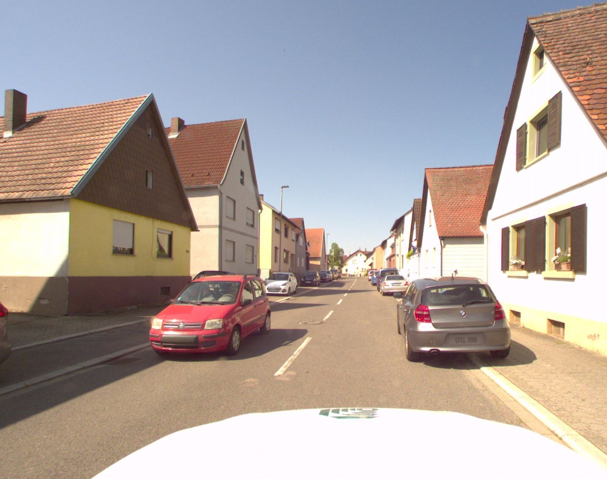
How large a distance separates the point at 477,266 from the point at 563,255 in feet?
36.0

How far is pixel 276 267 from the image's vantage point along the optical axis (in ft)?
119

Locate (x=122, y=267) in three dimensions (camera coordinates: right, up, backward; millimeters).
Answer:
(-6492, -1076, -13992)

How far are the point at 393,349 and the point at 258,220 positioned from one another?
24446mm

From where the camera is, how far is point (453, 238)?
709 inches

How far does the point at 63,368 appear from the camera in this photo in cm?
618

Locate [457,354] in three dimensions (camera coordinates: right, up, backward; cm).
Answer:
(275, -201, -600)

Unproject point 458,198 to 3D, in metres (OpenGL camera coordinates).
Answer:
(8.94, 2.31, -20.00)

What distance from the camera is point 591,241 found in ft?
20.4

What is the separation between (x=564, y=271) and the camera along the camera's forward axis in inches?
273

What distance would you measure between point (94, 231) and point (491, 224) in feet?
42.8

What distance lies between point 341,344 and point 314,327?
2536mm

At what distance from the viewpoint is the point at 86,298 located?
1226 cm

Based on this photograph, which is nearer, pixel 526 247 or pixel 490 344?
pixel 490 344

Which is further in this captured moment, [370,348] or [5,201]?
[5,201]

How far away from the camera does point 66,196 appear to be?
38.4 feet

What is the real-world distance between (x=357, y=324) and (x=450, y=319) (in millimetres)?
5175

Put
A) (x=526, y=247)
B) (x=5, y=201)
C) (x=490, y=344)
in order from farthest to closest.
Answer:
(x=5, y=201) → (x=526, y=247) → (x=490, y=344)

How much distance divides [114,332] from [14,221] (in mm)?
6060

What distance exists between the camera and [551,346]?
631 centimetres

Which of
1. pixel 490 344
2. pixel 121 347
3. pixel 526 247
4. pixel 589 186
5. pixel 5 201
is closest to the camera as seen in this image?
pixel 490 344

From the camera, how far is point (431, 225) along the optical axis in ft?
71.9

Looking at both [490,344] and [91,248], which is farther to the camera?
[91,248]
